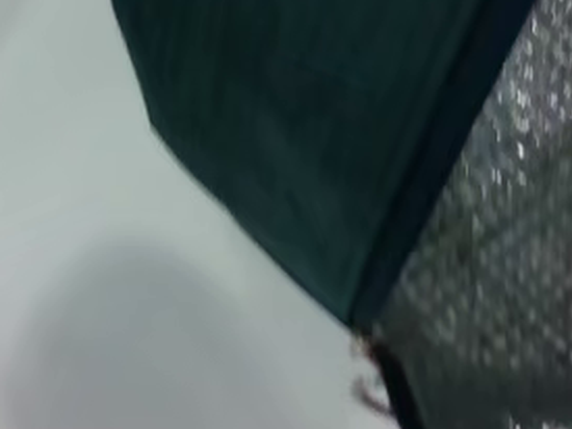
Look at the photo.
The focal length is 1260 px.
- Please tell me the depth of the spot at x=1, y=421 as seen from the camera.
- Seen from the camera, the spot at x=1, y=421 lies at a depth of 445 mm.
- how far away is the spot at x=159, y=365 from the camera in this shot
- The distance from the camera to the spot at x=159, y=365 is 419 mm.
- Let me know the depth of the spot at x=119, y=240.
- Measured from the camera, the spot at x=119, y=240 is 453 mm away.
